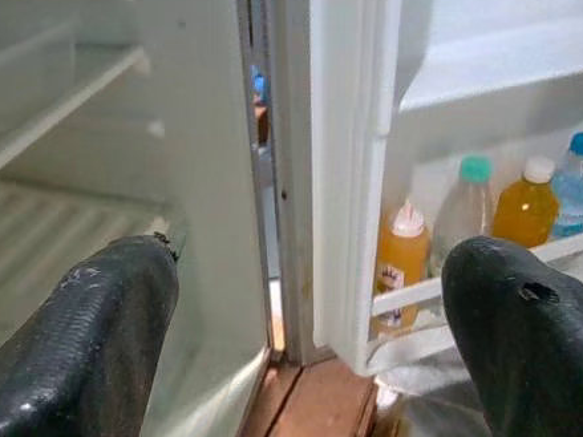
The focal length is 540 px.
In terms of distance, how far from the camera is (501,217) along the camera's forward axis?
61.9 cm

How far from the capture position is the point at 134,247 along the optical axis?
8.9 centimetres

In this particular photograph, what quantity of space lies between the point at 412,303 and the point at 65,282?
0.534 m

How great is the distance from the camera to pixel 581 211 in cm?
61.5

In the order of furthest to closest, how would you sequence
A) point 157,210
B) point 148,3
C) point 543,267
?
1. point 157,210
2. point 148,3
3. point 543,267

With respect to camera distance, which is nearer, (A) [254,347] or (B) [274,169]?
(B) [274,169]

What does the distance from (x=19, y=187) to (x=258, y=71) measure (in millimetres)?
293

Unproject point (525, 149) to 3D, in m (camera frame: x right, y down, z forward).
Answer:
(0.248, -0.073, 0.583)

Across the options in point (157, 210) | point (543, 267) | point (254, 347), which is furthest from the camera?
point (254, 347)

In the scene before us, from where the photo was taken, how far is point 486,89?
45.3cm

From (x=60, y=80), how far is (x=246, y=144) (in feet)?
0.587

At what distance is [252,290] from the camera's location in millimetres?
627

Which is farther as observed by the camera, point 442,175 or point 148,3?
point 442,175

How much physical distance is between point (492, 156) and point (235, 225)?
279mm

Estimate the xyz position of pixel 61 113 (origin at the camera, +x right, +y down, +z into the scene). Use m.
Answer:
(-0.162, -0.074, 0.378)

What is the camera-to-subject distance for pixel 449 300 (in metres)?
0.104

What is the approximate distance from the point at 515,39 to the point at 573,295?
1.615 ft

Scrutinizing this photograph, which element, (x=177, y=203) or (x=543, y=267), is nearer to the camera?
(x=543, y=267)

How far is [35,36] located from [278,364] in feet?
1.673

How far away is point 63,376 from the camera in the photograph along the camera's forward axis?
0.190 feet

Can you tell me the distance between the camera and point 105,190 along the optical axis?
576 mm

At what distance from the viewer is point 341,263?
1.779ft

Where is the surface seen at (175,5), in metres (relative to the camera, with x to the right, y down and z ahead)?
(-0.093, -0.171, 0.438)
